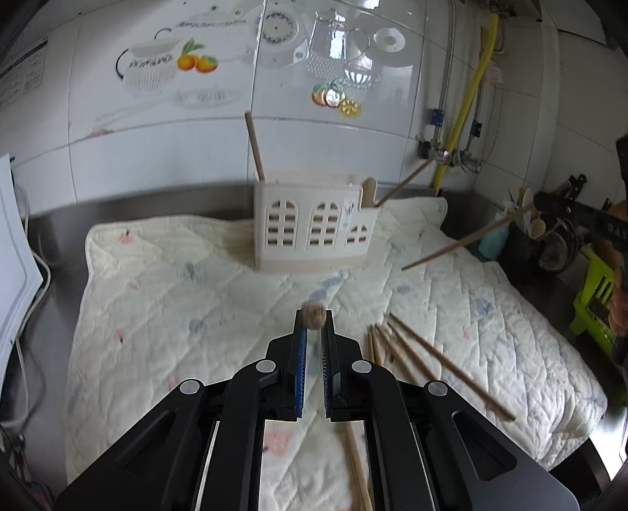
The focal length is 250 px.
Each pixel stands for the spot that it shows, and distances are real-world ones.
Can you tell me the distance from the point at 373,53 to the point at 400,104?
0.408 ft

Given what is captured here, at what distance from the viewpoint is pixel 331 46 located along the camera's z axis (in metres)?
0.310

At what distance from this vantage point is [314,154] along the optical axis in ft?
1.376

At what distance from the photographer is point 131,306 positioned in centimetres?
26.7

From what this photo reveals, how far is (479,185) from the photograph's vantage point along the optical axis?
612 millimetres

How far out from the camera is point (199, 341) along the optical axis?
0.250 metres

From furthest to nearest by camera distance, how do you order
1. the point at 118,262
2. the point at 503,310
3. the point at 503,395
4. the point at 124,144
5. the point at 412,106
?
the point at 412,106, the point at 503,310, the point at 118,262, the point at 124,144, the point at 503,395

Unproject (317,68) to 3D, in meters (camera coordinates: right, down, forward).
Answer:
(0.005, -0.312, 0.329)

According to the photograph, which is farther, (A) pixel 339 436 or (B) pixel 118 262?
(B) pixel 118 262

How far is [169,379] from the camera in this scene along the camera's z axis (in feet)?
0.657

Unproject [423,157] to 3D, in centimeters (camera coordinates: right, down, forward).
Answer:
(25.2, -22.6, 50.0)

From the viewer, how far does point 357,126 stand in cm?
41.7

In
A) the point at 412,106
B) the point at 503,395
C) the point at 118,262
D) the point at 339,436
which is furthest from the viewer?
the point at 412,106

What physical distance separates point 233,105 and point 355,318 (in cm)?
36.3

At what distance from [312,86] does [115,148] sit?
341 millimetres

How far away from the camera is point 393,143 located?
463 mm

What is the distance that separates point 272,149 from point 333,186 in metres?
0.141

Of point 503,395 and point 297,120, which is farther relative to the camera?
point 297,120

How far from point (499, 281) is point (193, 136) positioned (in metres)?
0.639

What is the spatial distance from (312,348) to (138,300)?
249 mm

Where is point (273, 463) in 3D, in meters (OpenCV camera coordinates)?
(-0.034, 0.176, 0.152)

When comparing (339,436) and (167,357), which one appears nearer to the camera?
(339,436)

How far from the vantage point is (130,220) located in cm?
32.5
